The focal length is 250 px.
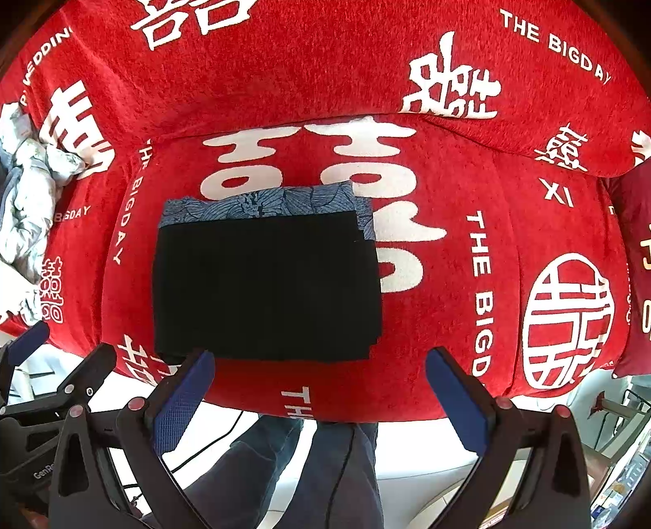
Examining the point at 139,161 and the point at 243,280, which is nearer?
the point at 243,280

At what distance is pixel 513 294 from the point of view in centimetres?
30.6

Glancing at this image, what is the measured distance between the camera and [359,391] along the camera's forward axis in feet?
0.975

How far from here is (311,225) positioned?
25.3 cm

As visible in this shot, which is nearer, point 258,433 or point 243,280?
point 243,280

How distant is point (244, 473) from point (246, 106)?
0.607m

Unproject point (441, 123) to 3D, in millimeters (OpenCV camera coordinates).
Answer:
(199, -243, 348)

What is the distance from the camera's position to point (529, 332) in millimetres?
299

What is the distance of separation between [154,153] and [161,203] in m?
0.148

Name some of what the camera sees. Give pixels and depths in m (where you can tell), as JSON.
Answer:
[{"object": "dark red cushion", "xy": [636, 261]}, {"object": "blue garment", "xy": [265, 203], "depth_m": 0.266}]

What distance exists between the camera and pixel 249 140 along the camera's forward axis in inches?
14.55

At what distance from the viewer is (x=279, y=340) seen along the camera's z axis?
0.243 meters

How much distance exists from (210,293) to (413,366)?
261 millimetres

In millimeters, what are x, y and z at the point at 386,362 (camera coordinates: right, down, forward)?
(77, 122, 294)

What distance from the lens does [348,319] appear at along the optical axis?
0.239 m

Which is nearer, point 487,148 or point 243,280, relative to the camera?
point 243,280

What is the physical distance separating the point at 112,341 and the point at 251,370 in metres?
0.305

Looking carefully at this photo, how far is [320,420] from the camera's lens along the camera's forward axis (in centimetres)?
31.8
